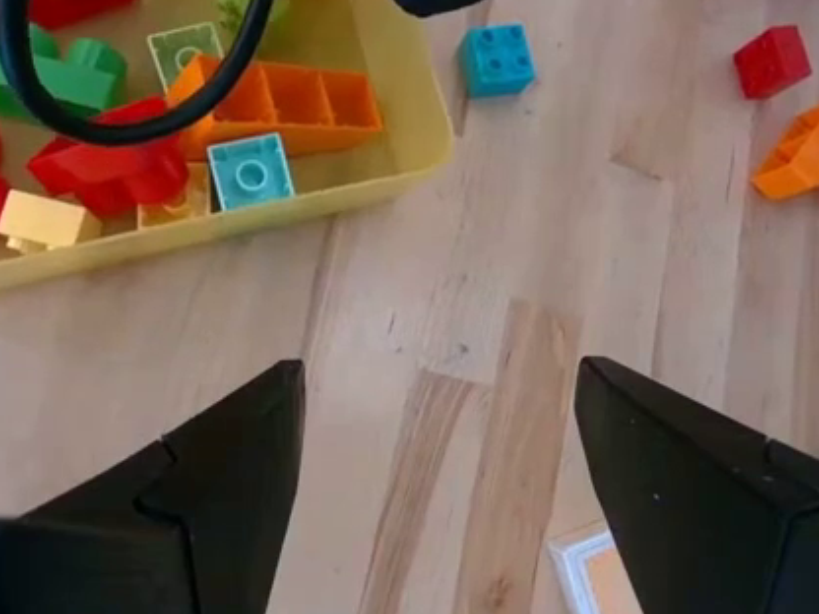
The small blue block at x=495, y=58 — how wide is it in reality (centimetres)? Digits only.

3.7

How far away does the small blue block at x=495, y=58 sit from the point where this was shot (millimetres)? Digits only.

341

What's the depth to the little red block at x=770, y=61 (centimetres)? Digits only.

37.4

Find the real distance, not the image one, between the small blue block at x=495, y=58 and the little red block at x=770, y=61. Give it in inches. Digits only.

6.8

